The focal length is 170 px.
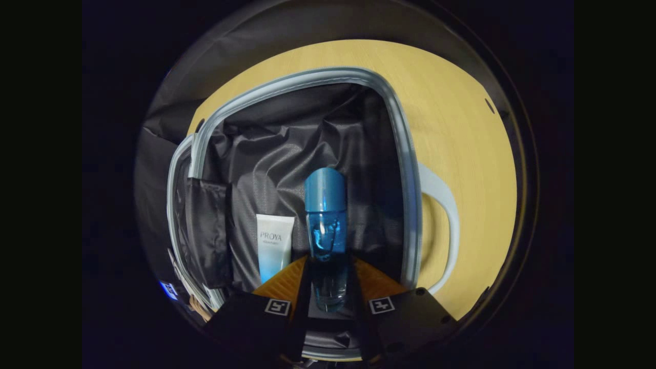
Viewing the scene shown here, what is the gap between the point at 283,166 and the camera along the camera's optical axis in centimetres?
19.0

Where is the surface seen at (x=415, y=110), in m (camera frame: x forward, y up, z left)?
(0.198, 0.157, -0.141)

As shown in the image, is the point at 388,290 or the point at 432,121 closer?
the point at 388,290

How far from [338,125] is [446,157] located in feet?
0.53

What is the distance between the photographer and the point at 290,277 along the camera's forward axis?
4.47 inches

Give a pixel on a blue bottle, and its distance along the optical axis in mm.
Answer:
(325,225), 129 mm

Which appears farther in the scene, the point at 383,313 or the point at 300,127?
the point at 300,127

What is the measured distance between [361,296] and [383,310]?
0.02 metres

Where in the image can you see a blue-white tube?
(273, 245)

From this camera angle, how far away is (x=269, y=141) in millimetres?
197

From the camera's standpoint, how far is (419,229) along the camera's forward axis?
0.10 m

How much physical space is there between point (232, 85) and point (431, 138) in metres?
0.46

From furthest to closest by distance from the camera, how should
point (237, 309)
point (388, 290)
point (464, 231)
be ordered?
1. point (464, 231)
2. point (388, 290)
3. point (237, 309)

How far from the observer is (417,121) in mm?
198

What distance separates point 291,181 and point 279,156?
4.1cm

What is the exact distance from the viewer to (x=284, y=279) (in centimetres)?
10.9

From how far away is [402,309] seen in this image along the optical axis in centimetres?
6.1

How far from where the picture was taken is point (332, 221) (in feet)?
0.43

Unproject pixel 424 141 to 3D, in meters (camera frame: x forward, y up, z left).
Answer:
(0.197, 0.095, -0.141)
